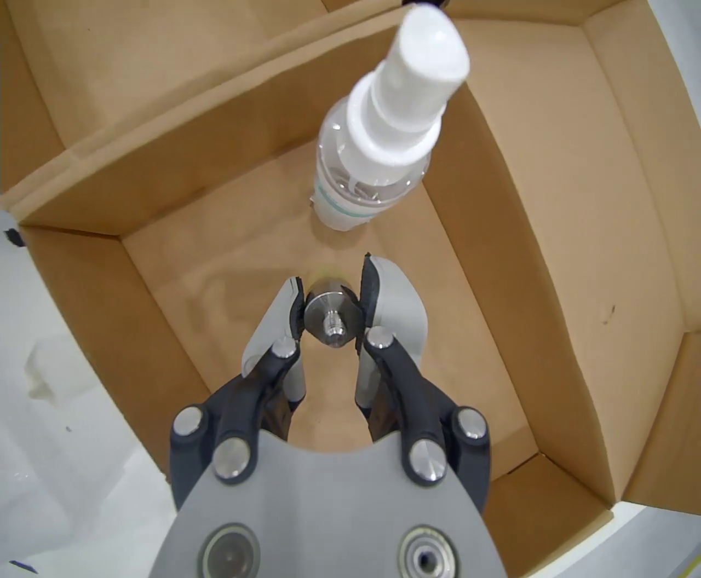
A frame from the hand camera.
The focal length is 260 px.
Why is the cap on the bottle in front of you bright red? The cap on the bottle is white, not red.
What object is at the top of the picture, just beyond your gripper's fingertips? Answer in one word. Bottle
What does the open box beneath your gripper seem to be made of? It seems to be made of brown cardboard.
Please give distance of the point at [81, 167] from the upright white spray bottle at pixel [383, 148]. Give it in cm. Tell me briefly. Somewhere around 13 cm.
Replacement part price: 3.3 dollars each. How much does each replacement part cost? 3.3 dollars
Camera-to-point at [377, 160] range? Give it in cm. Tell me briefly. The depth is 7 cm.
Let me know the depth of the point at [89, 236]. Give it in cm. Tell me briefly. The camera is 15 cm from the point at [89, 236].
